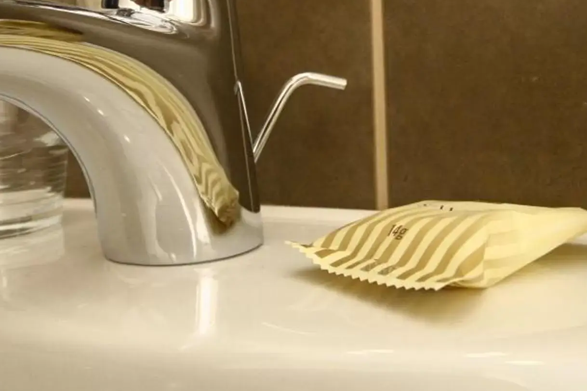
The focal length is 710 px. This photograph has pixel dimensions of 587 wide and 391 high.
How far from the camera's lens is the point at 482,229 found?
0.82 feet

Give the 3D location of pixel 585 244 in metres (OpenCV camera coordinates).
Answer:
(0.14, 0.02, 0.33)

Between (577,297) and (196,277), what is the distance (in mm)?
150

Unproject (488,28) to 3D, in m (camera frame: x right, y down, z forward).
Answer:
(0.10, -0.09, 0.36)

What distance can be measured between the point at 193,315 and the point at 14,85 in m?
0.11

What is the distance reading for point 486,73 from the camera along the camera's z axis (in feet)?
1.21

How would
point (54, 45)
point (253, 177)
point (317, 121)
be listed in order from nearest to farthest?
point (54, 45), point (253, 177), point (317, 121)

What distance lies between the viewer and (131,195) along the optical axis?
0.32 m

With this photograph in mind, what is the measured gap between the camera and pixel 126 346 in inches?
9.1

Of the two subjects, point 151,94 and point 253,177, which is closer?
point 151,94

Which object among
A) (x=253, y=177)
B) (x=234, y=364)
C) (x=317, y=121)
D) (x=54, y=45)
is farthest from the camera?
(x=317, y=121)

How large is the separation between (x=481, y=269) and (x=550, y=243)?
0.05 m

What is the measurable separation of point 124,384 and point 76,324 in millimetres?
33

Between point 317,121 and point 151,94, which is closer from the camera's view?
point 151,94

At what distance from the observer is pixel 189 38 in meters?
0.31

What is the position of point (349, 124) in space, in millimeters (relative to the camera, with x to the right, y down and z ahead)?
(33, -42, 411)

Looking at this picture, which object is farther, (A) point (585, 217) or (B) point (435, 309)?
(A) point (585, 217)

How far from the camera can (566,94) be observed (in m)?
0.35

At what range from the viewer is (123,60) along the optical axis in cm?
28

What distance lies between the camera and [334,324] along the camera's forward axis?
0.76ft

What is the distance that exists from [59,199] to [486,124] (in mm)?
251

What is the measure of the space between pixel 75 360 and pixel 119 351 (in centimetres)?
2

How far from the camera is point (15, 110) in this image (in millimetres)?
410
